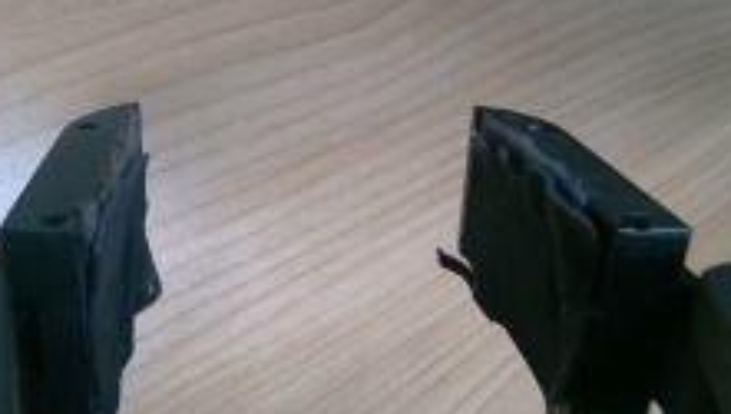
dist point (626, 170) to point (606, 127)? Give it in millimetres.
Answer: 15 millimetres
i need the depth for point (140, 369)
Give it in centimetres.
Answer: 14.7 centimetres
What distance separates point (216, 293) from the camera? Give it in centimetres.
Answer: 16.1 centimetres
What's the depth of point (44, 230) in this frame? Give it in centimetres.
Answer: 6.9 centimetres
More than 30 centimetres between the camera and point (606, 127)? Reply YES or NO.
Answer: NO
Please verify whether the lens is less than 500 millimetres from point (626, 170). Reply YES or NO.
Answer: YES
